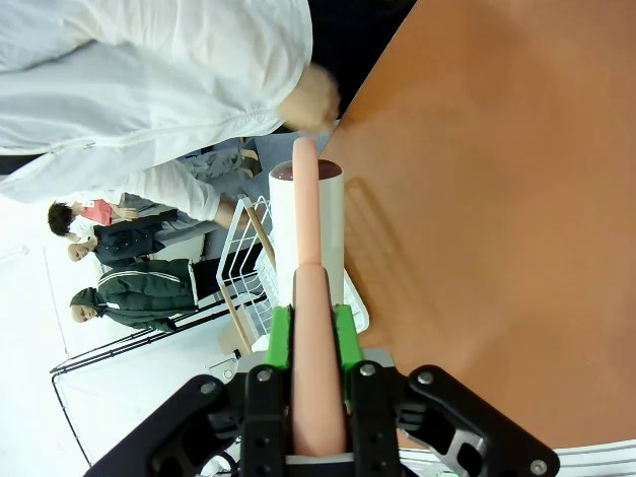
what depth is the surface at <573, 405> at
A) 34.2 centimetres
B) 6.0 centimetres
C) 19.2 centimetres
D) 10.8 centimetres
A
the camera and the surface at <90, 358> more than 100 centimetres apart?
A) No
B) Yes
B
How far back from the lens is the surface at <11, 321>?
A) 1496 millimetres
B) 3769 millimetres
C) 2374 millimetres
B
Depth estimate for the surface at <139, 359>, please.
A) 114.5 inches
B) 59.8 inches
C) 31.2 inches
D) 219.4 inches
A
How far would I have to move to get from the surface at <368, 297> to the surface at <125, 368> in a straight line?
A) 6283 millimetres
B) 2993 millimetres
B
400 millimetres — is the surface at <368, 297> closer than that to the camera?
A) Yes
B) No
B
